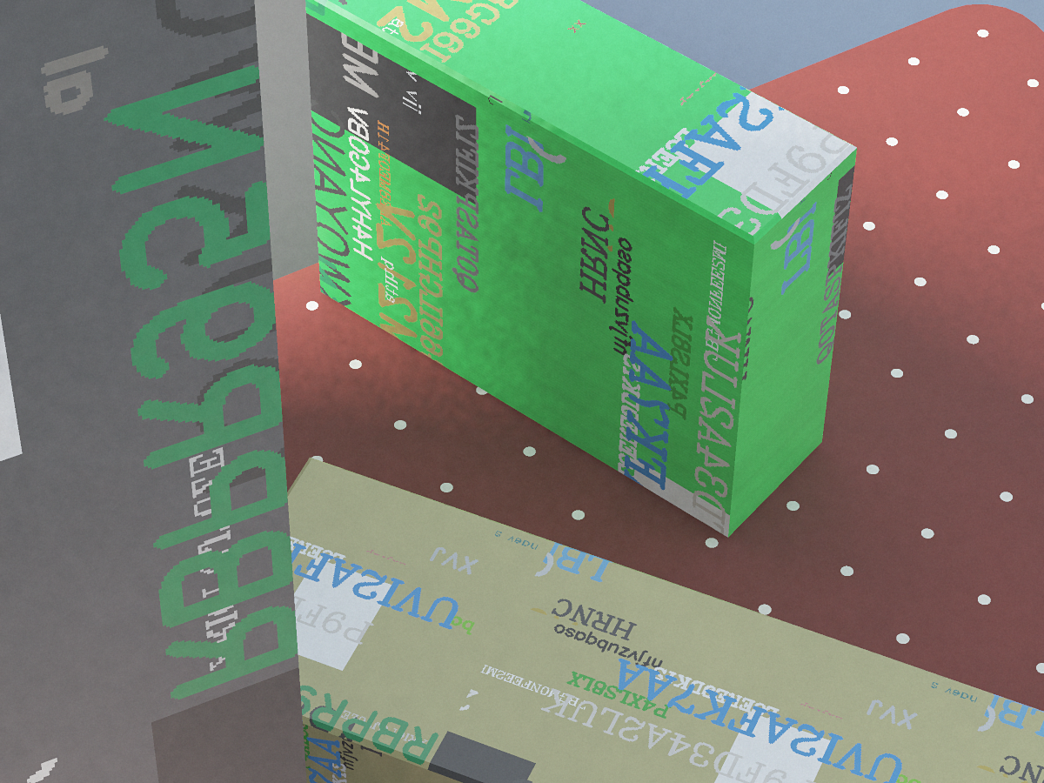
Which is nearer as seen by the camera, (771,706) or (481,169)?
(771,706)

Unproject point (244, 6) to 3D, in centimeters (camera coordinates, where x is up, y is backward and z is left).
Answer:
(3.5, -29.5, 2.5)

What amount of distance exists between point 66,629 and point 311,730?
6.25 inches

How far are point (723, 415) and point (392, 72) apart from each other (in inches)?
3.16

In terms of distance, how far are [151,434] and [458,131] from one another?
0.743ft

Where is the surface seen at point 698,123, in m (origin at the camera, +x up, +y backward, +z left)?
(0.044, -0.534, -0.029)

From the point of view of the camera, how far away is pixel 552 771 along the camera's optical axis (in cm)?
49.4

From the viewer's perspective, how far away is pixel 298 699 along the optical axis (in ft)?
1.225

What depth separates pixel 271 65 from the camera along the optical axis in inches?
25.68

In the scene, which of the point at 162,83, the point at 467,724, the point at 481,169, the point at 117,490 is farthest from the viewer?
the point at 481,169

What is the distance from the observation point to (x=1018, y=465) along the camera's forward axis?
0.583 meters

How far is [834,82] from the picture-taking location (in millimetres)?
650

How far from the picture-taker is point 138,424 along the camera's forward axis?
12.91 inches

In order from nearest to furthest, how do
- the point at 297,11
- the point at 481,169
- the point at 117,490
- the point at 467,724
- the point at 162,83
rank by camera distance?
the point at 162,83 < the point at 117,490 < the point at 467,724 < the point at 481,169 < the point at 297,11

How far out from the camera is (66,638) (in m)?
0.346

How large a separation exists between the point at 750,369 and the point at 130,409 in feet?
0.748

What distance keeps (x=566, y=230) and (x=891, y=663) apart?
0.093 m

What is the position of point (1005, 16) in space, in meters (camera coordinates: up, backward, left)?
(0.076, -0.663, -0.098)

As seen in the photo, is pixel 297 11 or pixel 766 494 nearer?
pixel 766 494

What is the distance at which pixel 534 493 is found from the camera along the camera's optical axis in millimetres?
578

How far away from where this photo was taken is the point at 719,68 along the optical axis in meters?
1.089

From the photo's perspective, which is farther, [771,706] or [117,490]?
[771,706]

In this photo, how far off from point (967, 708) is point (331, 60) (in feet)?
0.517
